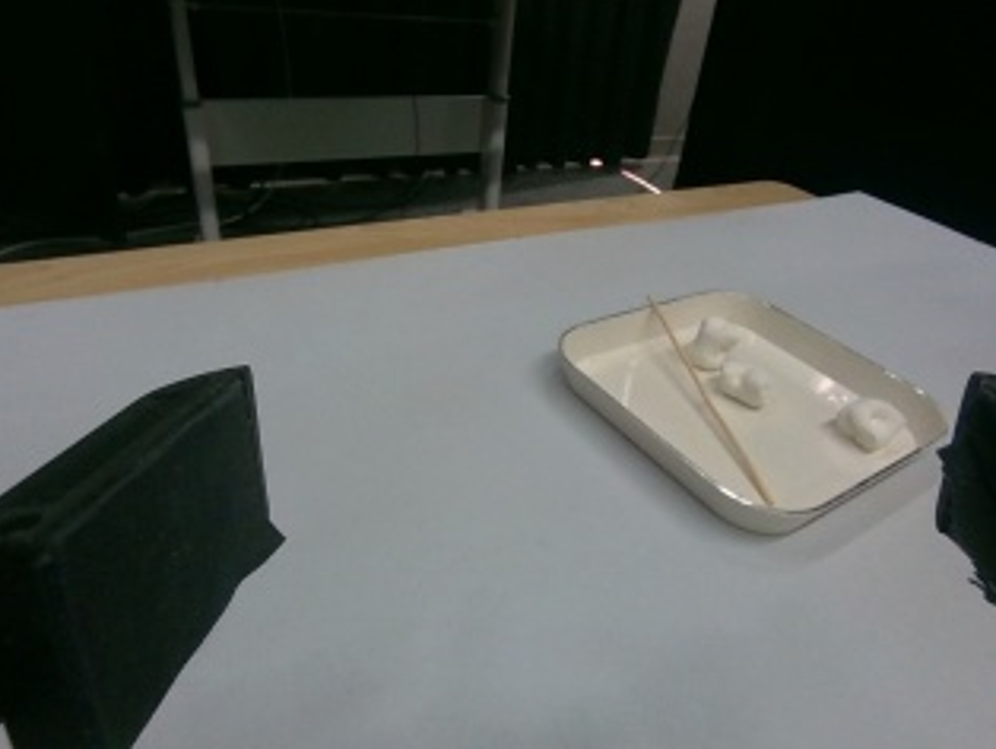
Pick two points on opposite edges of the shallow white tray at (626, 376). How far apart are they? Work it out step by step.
Actual size ≈ 15.3 cm
Edges: (590, 321), (871, 482)
Apparent size = √((871 - 590)² + (482 - 321)²) = 324 px
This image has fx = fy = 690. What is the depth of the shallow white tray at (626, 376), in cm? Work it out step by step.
Distance = focal length · actual size / apparent size = 690 · 15.3 / 324 = 32.6 cm
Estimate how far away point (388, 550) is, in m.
0.244
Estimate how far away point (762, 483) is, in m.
0.296
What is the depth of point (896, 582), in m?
0.260
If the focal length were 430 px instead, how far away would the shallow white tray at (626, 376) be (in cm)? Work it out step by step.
Distance = focal length · actual size / apparent size = 430 · 15.3 / 324 = 20.3 cm
